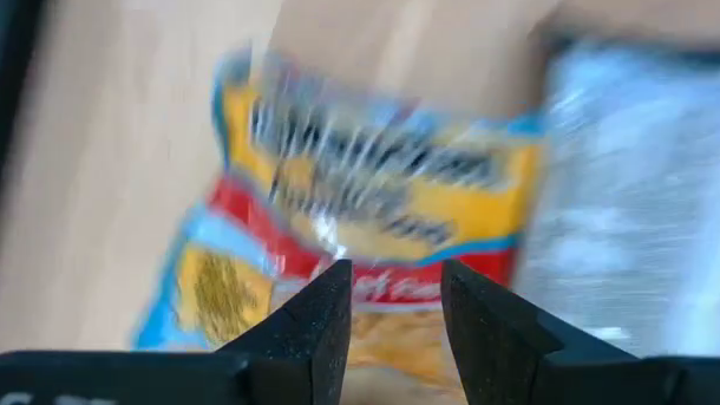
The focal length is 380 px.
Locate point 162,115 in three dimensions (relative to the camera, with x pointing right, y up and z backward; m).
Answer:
(-0.092, 0.041, -0.177)

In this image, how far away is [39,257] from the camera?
18.8cm

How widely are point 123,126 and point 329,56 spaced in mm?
103

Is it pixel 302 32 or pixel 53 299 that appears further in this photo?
pixel 53 299

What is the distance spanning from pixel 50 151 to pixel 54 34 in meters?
0.06

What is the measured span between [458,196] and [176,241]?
0.429 ft

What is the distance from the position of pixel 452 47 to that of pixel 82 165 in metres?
0.18

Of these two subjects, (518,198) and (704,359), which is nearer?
(704,359)

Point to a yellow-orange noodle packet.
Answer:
(368, 191)

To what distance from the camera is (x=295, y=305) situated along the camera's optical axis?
7.5 centimetres

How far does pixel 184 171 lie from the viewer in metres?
0.18

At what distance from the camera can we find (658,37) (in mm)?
154

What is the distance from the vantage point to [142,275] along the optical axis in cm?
18.3

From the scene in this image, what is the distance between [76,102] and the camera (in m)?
0.18

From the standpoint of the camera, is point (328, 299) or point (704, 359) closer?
point (704, 359)

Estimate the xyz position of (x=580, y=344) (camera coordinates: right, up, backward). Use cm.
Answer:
(3.5, -2.3, -6.0)

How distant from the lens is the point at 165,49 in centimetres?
17.5

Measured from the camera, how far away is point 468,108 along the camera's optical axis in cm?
16.3
